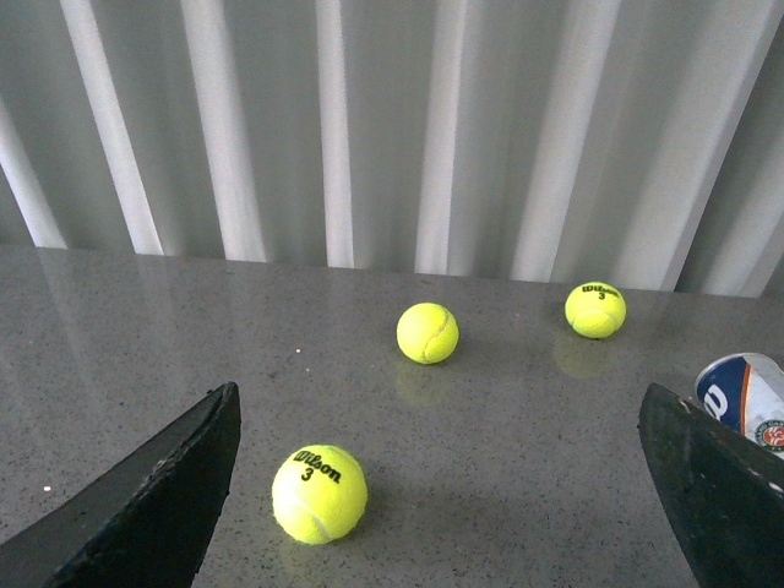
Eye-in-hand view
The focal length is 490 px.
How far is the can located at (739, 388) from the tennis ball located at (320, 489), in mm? around 366 mm
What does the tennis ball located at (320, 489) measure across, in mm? around 66 mm
